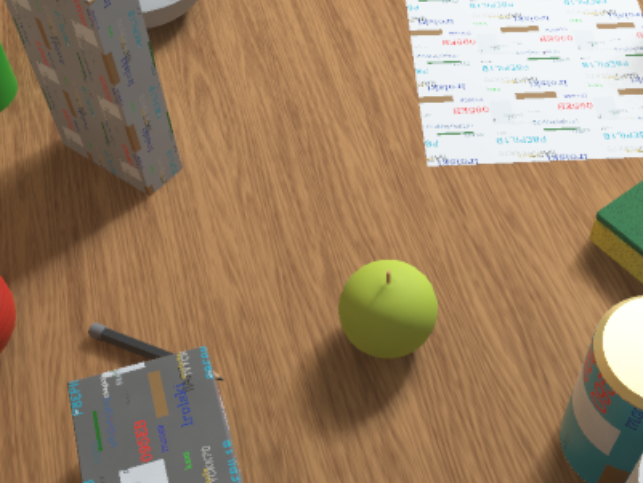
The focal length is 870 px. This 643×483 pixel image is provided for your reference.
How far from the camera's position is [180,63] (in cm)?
75.7

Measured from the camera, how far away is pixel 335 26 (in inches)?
30.71

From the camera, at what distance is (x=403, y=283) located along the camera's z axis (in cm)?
52.9

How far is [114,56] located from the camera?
1.862ft

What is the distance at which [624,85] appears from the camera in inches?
28.18

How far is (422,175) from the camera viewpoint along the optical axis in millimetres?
663

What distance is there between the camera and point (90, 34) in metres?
0.555

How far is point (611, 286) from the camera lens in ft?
1.933
